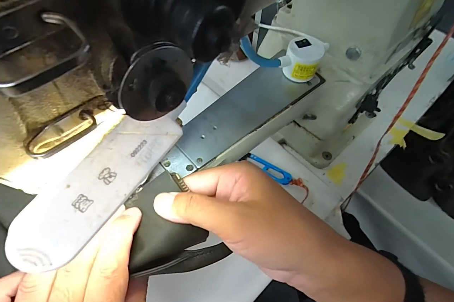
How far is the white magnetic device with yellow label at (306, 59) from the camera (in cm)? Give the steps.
Edge pixels: (312, 36), (290, 80)
Real size ≈ 5.1 cm
Size in the image = √((312 - 290)² + (80 - 36)²) = 49 px
Focal length ≈ 250 px
Depth = focal length × real size / size in the image = 250 × 5.1 / 49 = 26.0 cm
